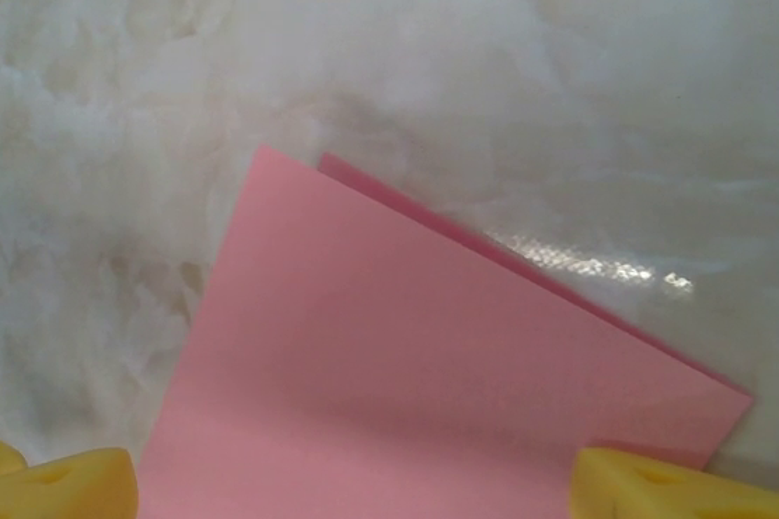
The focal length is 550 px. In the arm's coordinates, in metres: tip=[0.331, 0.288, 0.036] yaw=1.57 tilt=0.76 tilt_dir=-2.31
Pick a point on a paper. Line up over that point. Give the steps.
Paper: pixel (383, 404)
Where the gripper would land: (423, 440)
Gap right in the picture ≈ -0.010 m
Gap up in the picture ≈ 0.006 m
Picture right, in the arm's axes = (cos(yaw), sin(yaw)) = (cos(1.57), sin(1.57)) = (0.001, 1.000)
Picture up, in the arm's axes = (-sin(yaw), cos(yaw)) = (-1.000, 0.001)
Move = gap right * picture right + gap up * picture up = -0.010 * (0.001, 1.000) + 0.006 * (-1.000, 0.001) = (-0.006, -0.010) m
Target = tip + move = (0.331, 0.288) + (-0.006, -0.010) = (0.325, 0.278) m
Length of the move = sqrt((-0.006)^2 + (-0.010)^2) = 0.012 m
Lined up before moving (within 0.02 m)? 0.012 < 0.02, so yes
